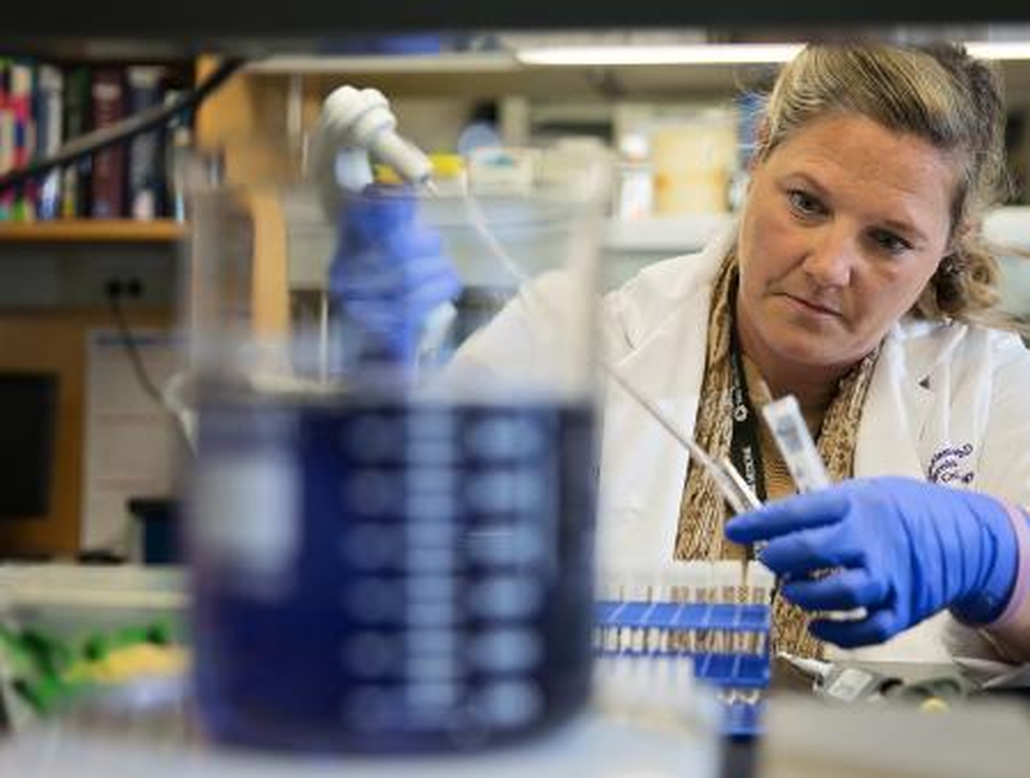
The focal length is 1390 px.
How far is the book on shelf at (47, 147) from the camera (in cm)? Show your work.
Opposite edges: (50, 64), (46, 219)
True size ≈ 29.7 cm
Size in the image = √((50 - 46)² + (219 - 64)²) = 155 px
Depth = focal length · true size / size in the image = 1390 · 29.7 / 155 = 266.3 cm
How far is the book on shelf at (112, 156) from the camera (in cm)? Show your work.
Opposite edges: (109, 69), (108, 219)
True size ≈ 28.6 cm
Size in the image = √((109 - 108)² + (219 - 69)²) = 150 px
Depth = focal length · true size / size in the image = 1390 · 28.6 / 150 = 265.0 cm
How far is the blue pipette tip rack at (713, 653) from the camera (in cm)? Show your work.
Opposite edges: (596, 650), (769, 650)
True size ≈ 9.0 cm
Size in the image = 769 - 596 = 173 px
Depth = focal length · true size / size in the image = 1390 · 9.0 / 173 = 72.3 cm
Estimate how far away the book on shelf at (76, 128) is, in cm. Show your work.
Opposite edges: (79, 66), (75, 218)
True size ≈ 29.1 cm
Size in the image = √((79 - 75)² + (218 - 66)²) = 152 px
Depth = focal length · true size / size in the image = 1390 · 29.1 / 152 = 266.1 cm
